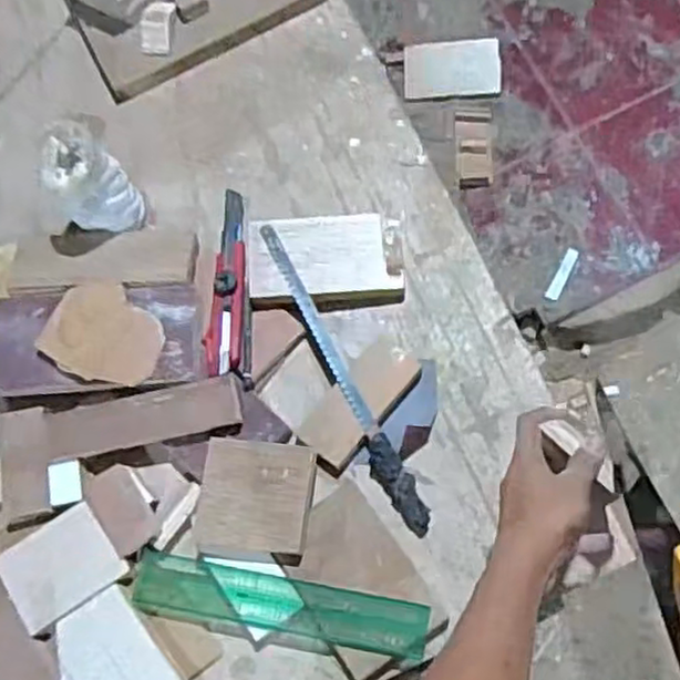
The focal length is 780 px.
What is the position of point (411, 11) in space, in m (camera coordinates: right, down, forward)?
(0.143, -0.602, 1.525)

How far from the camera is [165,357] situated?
2.344 feet

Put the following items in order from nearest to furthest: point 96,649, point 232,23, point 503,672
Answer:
point 503,672, point 96,649, point 232,23

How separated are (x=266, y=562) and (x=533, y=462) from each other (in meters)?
0.25

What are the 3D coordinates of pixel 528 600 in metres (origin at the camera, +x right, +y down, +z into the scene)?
(0.119, 0.164, 0.460)

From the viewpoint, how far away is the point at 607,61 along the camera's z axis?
1429 mm

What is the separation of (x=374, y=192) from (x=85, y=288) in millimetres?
286

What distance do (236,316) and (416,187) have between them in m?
0.22

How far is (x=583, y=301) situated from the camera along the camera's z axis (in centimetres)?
132.3

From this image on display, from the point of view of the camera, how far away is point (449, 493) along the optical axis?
67.8 cm

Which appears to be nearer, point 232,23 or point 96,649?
point 96,649

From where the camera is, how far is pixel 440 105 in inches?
57.63

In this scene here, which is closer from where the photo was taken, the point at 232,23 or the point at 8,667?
the point at 8,667

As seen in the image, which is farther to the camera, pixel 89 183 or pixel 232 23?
pixel 232 23

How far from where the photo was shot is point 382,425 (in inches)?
26.97

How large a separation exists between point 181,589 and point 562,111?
3.626ft

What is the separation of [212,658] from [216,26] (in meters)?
0.62

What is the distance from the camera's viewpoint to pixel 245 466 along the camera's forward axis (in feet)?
2.21

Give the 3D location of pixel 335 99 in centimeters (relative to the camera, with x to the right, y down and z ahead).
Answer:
(0.0, -23.8, 82.4)

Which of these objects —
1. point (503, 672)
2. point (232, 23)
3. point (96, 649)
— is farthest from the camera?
point (232, 23)

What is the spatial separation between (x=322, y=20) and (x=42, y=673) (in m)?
0.68

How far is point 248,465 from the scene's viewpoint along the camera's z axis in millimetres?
675

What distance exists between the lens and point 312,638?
2.116ft
